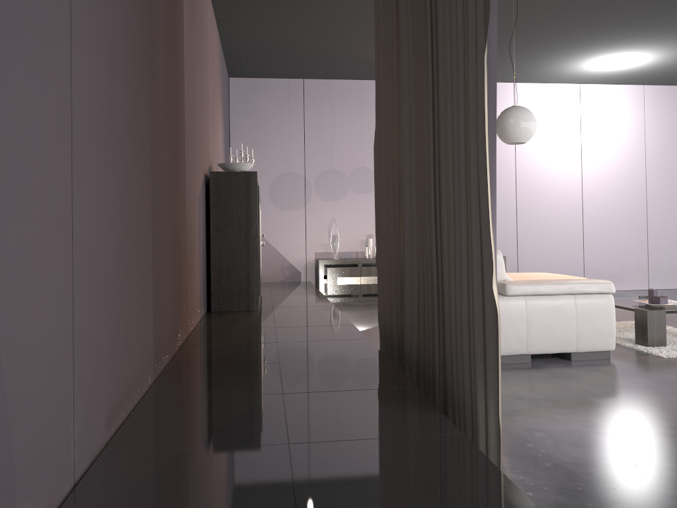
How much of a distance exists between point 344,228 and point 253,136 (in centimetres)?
174

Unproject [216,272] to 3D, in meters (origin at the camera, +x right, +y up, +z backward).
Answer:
(-0.93, -0.36, -4.49)

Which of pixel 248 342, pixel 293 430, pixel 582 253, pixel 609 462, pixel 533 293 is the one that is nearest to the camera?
pixel 293 430

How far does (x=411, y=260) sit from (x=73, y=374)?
183cm

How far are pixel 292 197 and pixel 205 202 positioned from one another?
340cm

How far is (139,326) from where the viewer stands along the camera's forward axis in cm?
209

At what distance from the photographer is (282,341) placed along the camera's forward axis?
3170 mm

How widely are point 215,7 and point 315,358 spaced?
393 cm

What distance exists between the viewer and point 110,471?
144 centimetres

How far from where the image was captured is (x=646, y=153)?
858 cm

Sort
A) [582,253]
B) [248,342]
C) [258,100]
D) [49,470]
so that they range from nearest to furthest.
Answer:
[49,470], [248,342], [258,100], [582,253]

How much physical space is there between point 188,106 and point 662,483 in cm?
302

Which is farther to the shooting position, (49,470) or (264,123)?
(264,123)

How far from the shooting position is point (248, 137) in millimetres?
7862

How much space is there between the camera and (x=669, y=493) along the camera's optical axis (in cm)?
194

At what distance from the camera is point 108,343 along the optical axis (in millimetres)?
1681

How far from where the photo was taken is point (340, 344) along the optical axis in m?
3.07

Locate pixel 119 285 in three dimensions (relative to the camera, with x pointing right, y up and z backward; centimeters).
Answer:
(-68, -19, -181)

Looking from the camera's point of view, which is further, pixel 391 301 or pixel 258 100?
pixel 258 100

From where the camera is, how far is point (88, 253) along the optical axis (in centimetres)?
150

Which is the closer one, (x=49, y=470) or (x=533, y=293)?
(x=49, y=470)

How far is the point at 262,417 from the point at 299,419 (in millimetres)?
123

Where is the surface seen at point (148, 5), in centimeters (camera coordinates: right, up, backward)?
(-76, 88, -234)
